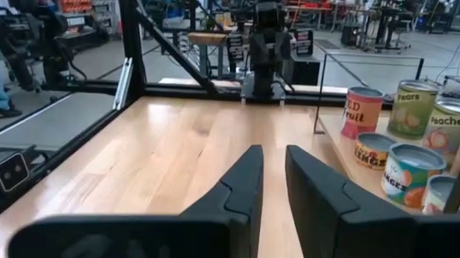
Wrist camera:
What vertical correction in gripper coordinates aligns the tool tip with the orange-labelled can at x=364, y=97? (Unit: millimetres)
86 mm down
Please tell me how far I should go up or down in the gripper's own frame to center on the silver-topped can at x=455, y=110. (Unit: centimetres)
7.8 cm down
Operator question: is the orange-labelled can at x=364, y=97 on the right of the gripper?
yes
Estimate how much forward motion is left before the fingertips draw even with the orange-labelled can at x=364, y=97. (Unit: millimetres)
363 mm
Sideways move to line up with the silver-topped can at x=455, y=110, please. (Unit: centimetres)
28.5 cm to the right
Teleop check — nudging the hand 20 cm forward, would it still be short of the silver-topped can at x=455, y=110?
yes
